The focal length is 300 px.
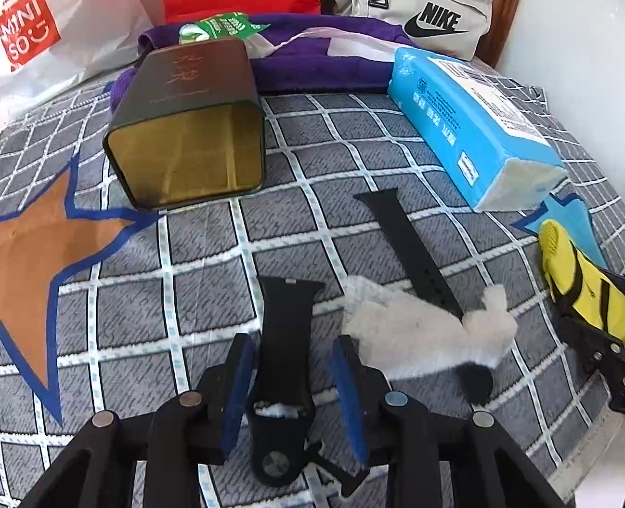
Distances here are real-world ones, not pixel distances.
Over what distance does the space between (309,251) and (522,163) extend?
0.472 ft

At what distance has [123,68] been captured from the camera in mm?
270

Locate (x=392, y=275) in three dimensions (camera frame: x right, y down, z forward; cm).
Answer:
(4.1, 1.1, 14.9)

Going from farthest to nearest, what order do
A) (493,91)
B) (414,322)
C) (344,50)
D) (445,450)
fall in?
(344,50), (493,91), (414,322), (445,450)

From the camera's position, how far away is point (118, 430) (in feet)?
0.186

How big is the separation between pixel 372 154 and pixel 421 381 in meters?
0.149

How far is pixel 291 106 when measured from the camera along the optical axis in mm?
223

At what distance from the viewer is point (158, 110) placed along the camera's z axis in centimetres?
11.0

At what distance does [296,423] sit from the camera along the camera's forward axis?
0.104m

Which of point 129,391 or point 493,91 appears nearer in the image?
point 129,391

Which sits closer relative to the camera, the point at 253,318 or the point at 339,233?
the point at 253,318

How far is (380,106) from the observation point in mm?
244

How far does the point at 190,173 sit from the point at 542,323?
0.229 m

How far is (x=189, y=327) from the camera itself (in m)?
0.119

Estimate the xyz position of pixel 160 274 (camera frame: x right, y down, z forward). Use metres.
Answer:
(-0.075, 0.009, 0.133)

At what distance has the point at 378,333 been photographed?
0.127m

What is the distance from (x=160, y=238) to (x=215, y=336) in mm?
65

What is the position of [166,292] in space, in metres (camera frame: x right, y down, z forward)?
(-0.069, 0.018, 0.127)

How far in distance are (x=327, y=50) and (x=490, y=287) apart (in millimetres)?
286

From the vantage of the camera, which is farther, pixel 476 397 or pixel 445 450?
pixel 476 397

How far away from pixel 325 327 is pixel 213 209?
8.8 centimetres

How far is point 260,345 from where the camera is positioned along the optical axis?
0.119 meters

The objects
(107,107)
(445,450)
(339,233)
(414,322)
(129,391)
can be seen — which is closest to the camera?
(445,450)
